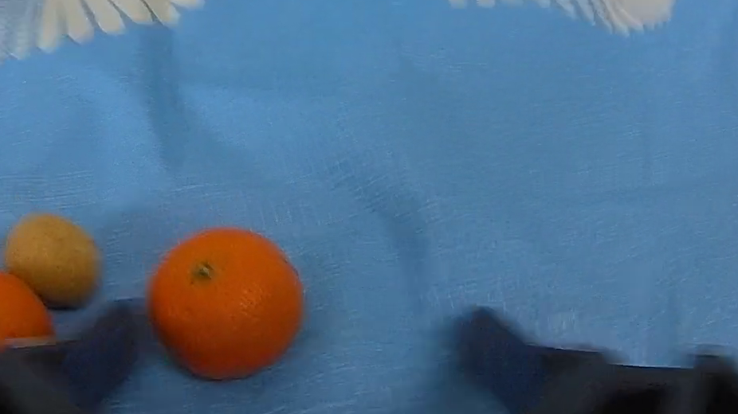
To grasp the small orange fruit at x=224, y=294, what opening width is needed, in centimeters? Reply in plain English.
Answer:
The real width of the small orange fruit at x=224, y=294 is roughly 3.5 centimeters.
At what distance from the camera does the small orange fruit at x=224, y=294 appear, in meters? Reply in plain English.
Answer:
The distance between the lens and the small orange fruit at x=224, y=294 is 0.128 meters.
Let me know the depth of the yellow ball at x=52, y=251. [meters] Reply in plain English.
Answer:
In this image, the depth of the yellow ball at x=52, y=251 is roughly 0.145 meters.
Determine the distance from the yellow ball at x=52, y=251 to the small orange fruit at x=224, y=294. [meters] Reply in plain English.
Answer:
The yellow ball at x=52, y=251 and the small orange fruit at x=224, y=294 sit about 0.052 meters from each other.
